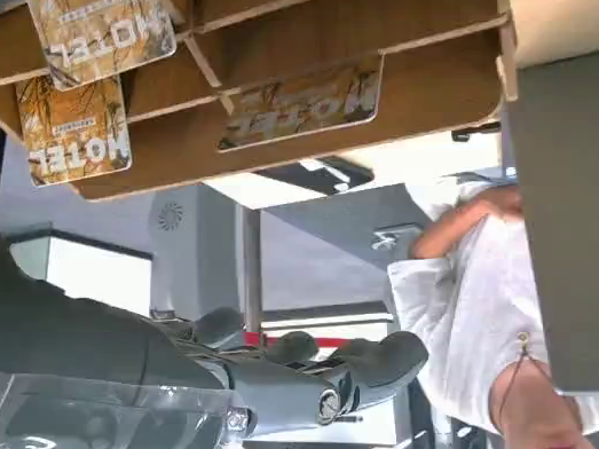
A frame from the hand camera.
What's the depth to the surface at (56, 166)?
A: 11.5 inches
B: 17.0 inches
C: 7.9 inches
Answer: C
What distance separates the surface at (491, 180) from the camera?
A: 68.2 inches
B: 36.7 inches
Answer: B
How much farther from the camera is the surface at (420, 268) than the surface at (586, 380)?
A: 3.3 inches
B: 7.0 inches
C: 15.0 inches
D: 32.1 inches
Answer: D
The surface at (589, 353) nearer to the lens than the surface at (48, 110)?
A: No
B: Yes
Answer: A
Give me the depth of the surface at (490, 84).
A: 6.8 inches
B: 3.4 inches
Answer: A
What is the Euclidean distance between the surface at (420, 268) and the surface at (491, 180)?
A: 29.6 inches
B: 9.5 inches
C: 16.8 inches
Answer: B
